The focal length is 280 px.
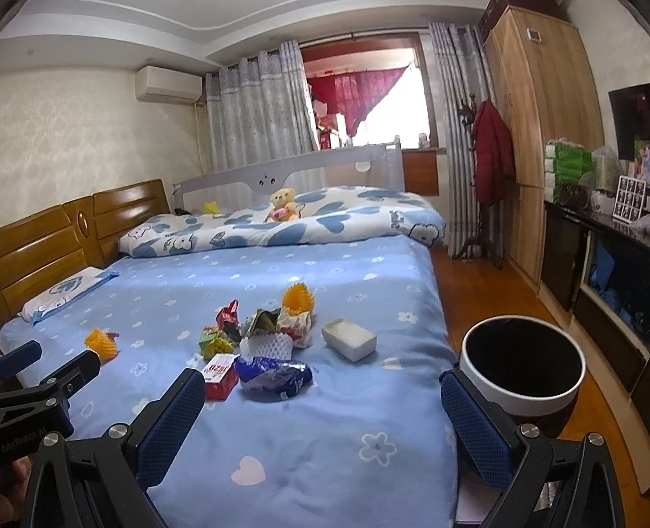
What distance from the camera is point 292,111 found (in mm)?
2280

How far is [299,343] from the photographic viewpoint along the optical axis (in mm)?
438

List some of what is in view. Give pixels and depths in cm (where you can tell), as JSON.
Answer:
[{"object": "white-rimmed black bin", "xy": [521, 364], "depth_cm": 37.6}, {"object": "white block", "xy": [349, 338], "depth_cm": 40.0}, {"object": "blue sheet", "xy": [316, 455], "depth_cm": 24.5}, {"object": "blue wrapper", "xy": [273, 373], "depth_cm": 33.4}, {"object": "dark cabinet", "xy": [612, 295]}]

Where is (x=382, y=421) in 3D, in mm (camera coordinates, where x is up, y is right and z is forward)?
(-178, 66, 280)

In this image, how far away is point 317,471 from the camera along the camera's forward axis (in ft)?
0.744

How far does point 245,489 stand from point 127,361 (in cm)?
45.3

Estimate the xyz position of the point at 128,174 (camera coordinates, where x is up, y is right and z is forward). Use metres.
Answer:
(0.765, -1.566, 1.773)

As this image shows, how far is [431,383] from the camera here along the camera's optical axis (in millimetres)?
360

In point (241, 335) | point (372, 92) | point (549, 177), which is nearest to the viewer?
point (241, 335)

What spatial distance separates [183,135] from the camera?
2.342 m

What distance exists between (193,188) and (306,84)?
1361 mm

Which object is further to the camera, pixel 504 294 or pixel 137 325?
pixel 504 294

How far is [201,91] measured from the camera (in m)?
2.326

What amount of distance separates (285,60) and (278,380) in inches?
107.86

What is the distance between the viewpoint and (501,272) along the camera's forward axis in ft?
6.184

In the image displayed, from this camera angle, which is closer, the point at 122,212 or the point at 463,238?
the point at 122,212

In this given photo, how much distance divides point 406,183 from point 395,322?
2165 mm

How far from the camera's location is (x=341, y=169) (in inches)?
68.63
